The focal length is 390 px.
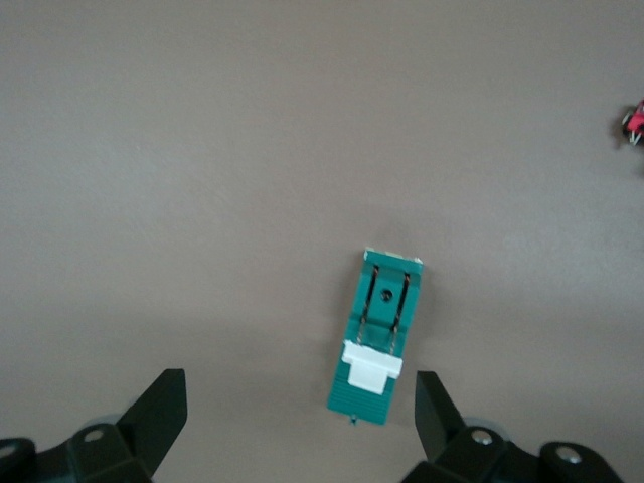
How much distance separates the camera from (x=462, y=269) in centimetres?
30.6

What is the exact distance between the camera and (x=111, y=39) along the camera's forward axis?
0.355 meters

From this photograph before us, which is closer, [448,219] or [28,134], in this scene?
[448,219]

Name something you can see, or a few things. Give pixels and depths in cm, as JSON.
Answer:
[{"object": "switch", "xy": [376, 337], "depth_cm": 26.2}]

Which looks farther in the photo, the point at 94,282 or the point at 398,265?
the point at 94,282

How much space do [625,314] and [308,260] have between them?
0.245m

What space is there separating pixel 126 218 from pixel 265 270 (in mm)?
132

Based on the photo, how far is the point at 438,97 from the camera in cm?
32.0

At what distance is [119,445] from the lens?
0.102 meters

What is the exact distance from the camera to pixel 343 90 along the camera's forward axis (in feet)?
1.077

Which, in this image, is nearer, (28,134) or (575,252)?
(575,252)

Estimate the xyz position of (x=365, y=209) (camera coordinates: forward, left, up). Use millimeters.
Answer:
(318, -33, 29)

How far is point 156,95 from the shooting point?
0.345m

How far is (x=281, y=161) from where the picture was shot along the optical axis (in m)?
0.328

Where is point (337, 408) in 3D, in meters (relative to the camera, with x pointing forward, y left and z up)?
(0.278, -0.009, -0.116)

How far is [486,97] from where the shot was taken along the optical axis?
316 millimetres

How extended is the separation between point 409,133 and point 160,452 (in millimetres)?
279

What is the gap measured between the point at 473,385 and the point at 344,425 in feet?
0.341
